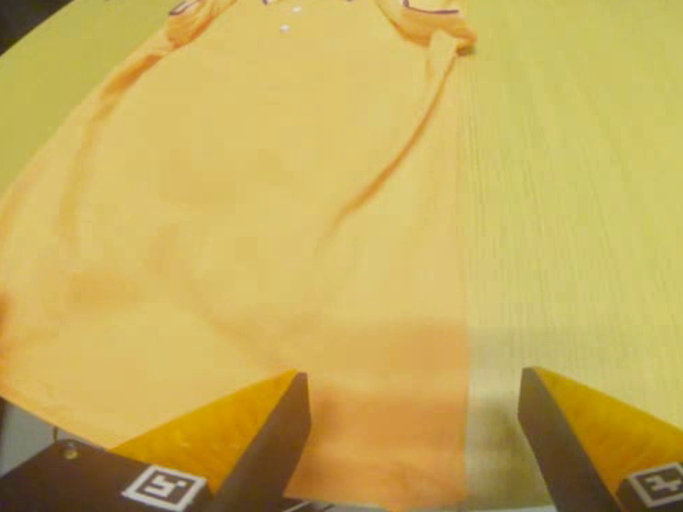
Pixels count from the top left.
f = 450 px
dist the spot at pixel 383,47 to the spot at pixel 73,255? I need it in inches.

11.9 in

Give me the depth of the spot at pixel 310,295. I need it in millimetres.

219 mm

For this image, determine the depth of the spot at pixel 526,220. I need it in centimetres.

22.5 cm

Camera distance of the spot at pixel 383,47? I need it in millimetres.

332 mm

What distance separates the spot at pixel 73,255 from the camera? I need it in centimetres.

24.7 cm

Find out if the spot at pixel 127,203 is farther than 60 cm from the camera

No

